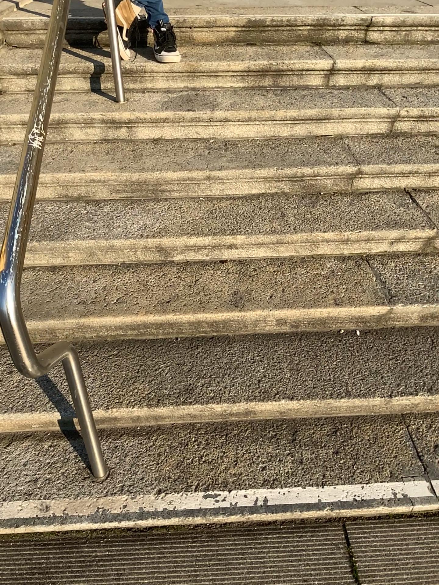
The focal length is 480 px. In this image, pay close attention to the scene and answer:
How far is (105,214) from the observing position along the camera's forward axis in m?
2.02

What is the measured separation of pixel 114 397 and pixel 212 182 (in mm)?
1020

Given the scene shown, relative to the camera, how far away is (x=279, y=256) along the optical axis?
1990mm

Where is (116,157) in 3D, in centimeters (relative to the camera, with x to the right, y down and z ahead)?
(-46, -58, 217)

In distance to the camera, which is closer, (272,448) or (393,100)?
(272,448)

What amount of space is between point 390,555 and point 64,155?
1972mm

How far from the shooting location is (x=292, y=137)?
2.27 meters

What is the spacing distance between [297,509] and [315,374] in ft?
1.45

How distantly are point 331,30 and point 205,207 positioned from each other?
136 centimetres

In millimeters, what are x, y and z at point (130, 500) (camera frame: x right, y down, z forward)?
(-266, 646, 1460)

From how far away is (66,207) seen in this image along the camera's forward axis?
204cm

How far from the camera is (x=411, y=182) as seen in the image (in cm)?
216

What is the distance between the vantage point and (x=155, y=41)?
240 cm

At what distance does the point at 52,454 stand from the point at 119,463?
9.1 inches

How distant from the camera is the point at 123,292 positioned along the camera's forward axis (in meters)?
1.84

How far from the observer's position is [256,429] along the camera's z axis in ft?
5.49

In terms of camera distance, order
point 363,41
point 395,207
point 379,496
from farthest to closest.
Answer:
point 363,41 → point 395,207 → point 379,496

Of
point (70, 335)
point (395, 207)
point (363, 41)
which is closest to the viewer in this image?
point (70, 335)

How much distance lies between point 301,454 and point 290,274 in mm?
695

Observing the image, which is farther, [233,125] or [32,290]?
[233,125]

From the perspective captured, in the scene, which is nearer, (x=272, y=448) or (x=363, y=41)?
(x=272, y=448)

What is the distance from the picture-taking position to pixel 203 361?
1746 millimetres

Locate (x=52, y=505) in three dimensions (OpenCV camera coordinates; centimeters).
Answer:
(-49, 65, 144)
